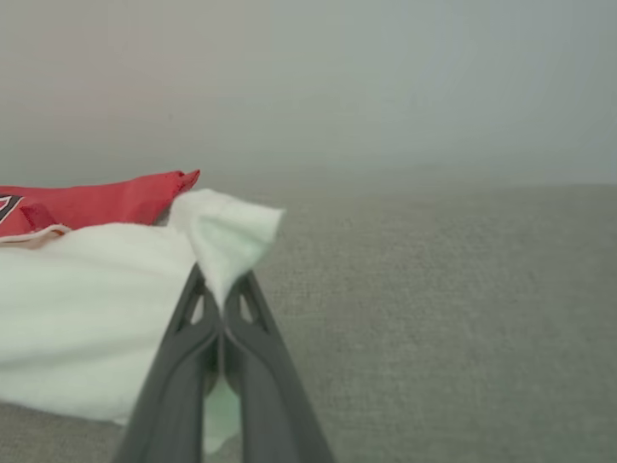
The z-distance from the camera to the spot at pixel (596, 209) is 11.9 in.
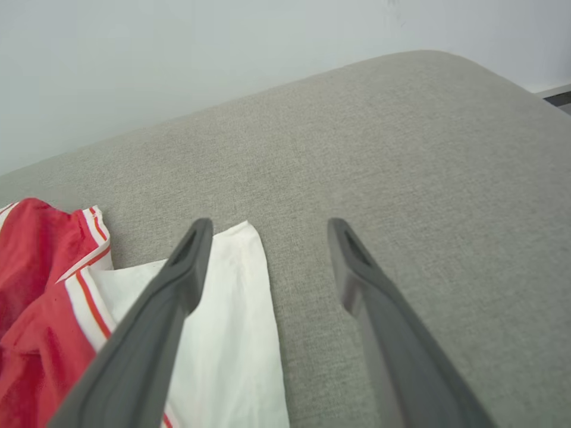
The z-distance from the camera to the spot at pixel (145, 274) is 7.8 in.
